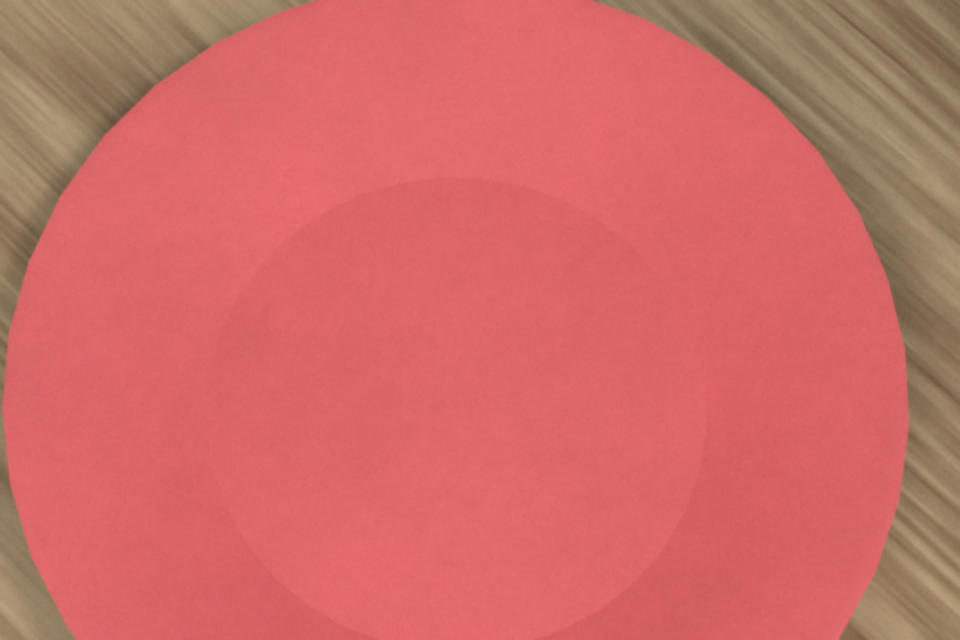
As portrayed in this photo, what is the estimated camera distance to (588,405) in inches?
22.50

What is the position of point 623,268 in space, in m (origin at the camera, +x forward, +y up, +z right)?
(0.584, 0.012, 0.035)

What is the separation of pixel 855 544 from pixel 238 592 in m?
0.140

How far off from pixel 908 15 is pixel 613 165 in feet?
0.297

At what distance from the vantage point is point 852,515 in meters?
0.546

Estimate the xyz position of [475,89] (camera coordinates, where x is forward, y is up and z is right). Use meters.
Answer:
(0.591, 0.056, -0.001)

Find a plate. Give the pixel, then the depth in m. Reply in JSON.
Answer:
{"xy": [455, 345], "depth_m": 0.576}

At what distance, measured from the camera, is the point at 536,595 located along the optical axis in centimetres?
55.5

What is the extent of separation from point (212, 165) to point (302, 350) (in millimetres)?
50

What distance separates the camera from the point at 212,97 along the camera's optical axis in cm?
58.1

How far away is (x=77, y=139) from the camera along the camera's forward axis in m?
0.597

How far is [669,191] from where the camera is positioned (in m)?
0.585

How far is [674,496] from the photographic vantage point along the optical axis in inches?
22.20

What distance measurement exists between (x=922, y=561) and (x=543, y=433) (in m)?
0.093

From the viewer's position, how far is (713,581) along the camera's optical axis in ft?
1.808
